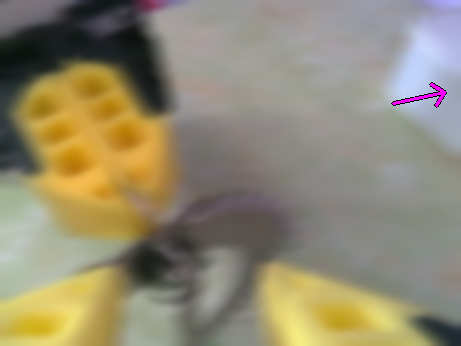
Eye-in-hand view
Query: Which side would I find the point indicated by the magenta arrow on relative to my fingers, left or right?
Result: right
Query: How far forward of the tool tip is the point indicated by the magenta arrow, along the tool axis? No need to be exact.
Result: 28 centimetres
